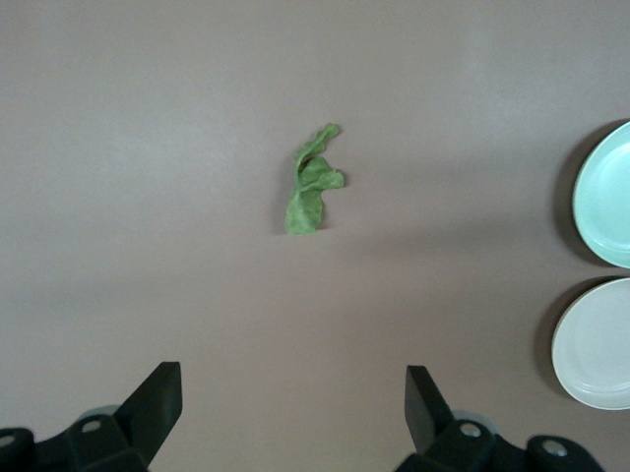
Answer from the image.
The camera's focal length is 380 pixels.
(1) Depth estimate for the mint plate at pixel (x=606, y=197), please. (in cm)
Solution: 49.1
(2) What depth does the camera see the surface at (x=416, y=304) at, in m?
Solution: 0.530
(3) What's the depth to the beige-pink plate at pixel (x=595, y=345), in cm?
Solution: 53.7
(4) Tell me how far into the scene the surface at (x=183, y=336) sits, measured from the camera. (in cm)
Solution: 54.0
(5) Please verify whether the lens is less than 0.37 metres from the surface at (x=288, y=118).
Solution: No
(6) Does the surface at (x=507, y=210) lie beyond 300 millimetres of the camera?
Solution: Yes
